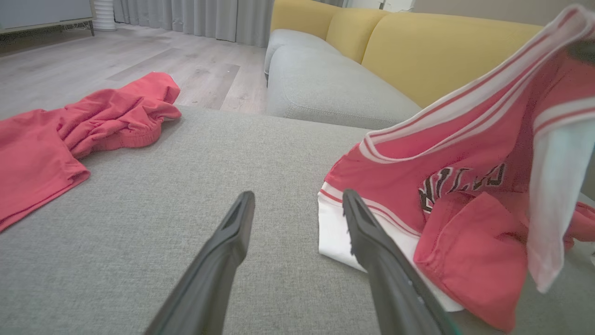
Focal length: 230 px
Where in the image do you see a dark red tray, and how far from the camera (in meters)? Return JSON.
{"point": null, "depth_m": null}

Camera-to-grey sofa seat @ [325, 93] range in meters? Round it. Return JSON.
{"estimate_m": 0.71}

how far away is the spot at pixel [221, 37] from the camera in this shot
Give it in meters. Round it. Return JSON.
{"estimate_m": 3.28}

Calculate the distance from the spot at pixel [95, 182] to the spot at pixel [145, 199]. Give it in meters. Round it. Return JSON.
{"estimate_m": 0.06}

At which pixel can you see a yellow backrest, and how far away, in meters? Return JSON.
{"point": [418, 50], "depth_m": 0.99}

